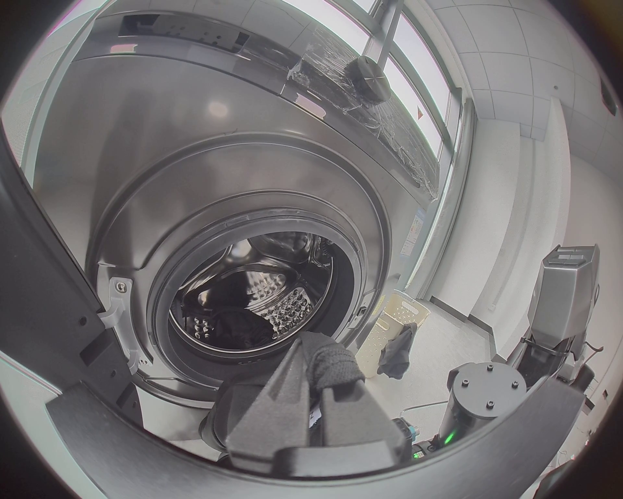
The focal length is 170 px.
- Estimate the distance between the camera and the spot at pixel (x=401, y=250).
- 32.7 cm
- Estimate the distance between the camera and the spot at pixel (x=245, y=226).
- 14.8 cm
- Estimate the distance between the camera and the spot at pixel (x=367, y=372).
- 65.3 cm
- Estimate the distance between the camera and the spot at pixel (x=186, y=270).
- 13.2 cm
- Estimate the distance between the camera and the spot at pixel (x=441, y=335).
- 122.5 cm
